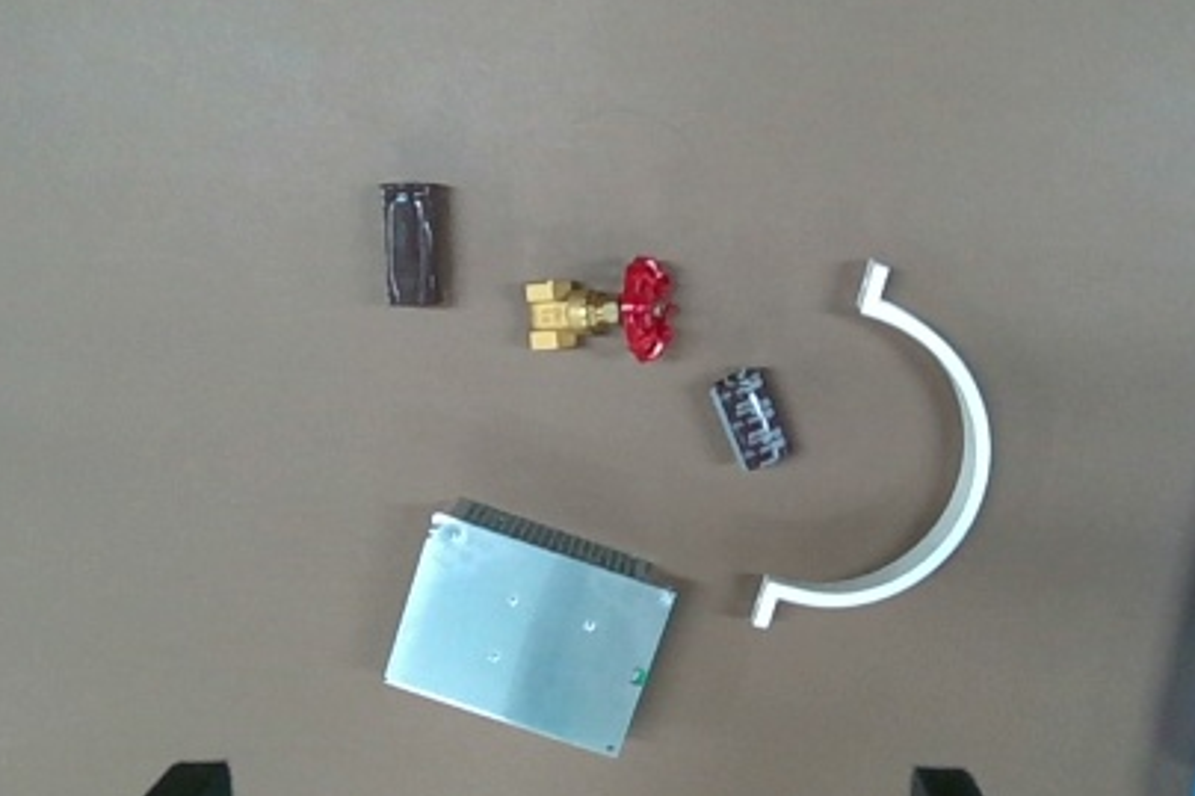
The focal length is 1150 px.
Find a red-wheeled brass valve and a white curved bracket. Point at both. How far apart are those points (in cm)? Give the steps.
Red-wheeled brass valve: at (563, 312), depth ≈ 57.6 cm
White curved bracket: at (900, 575), depth ≈ 59.6 cm
Difference in the image plane ≈ 22.0 cm
Depth difference = 59.6 - 57.6 = 2.0 cm
Total distance = √(difference in the image plane² + depth difference²) = √(22.0² + 2.0²) = 22.1 cm
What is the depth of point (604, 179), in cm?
58.7
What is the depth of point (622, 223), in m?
0.59
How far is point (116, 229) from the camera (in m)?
0.60
